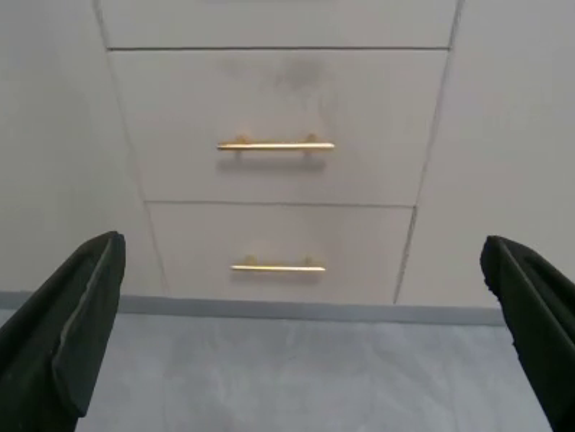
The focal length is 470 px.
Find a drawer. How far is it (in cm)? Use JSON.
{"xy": [350, 239], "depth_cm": 78.9}
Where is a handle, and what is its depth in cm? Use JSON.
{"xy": [240, 145], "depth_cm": 65.5}
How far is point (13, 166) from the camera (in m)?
0.71
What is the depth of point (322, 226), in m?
0.77
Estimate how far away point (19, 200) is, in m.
0.76
